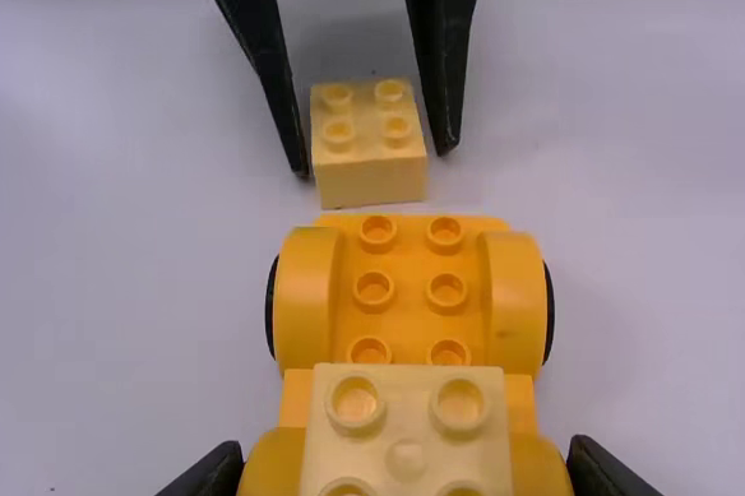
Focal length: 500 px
(1) State the distance between the gripper fingertips and the yellow block at pixel x=417, y=288. In centimeters, please.
Solution: About 3.8 cm straight-line.
